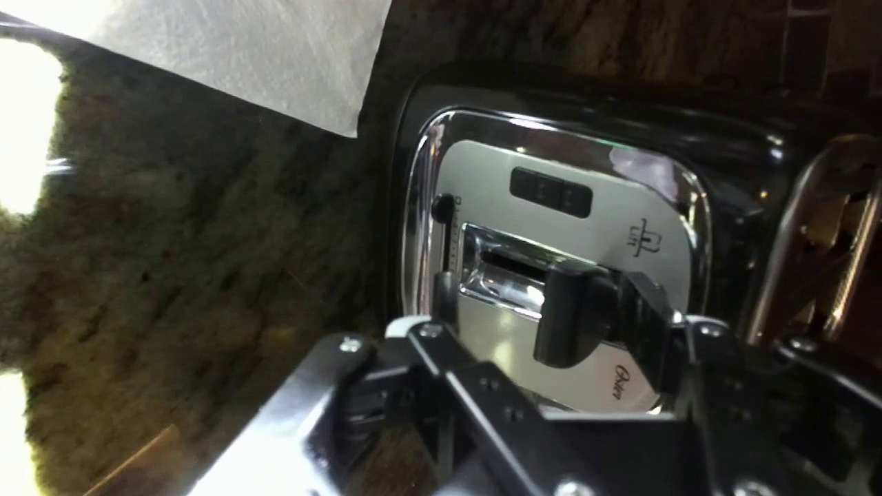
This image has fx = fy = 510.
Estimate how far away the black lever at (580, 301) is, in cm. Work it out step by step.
Real size ≈ 3.6 cm
Edges: (570, 366), (586, 264)
Size in pixels = √((586 - 570)² + (366 - 264)²) = 103 px
Depth = focal length × real size / size in pixels = 510 × 3.6 / 103 = 17.8 cm
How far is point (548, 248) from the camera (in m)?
0.201
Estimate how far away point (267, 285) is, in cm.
24.1
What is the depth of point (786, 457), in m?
0.079
